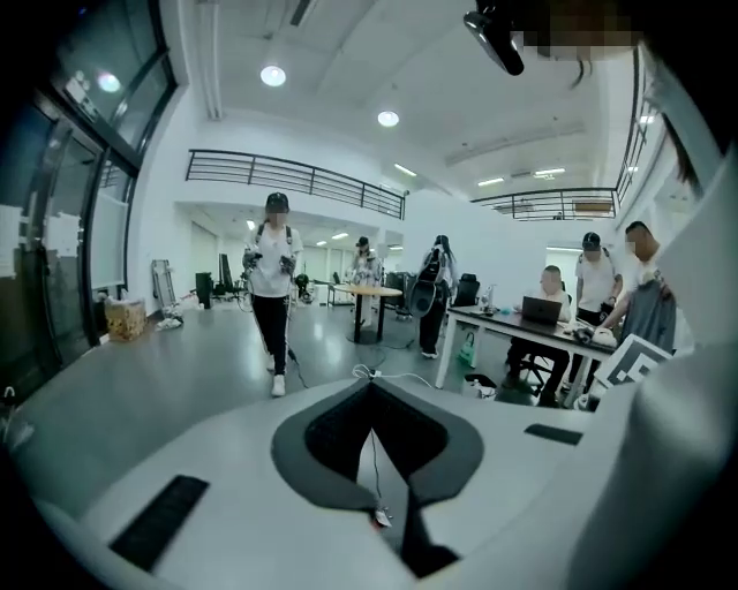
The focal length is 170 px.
**Work out how far the point at <354, 289> is from the camera's viewpoint.**
2.29 metres

**How far off is the point at <451, 207> from whoever took this picture?**
4.04 metres

**I'm trying to tell which is farther from the camera, the point at <521, 369> or the point at <391, 305>.**
The point at <391, 305>

**The point at <253, 221> vs the point at <315, 323>: is the first one nearer the camera? True or false?**
False

**Estimate how far from the lens the point at <406, 214> is.**
5.37 metres

**If I drew a straight line from the point at <315, 323> to the point at <253, 221>, how long would it be?**
3.83 metres

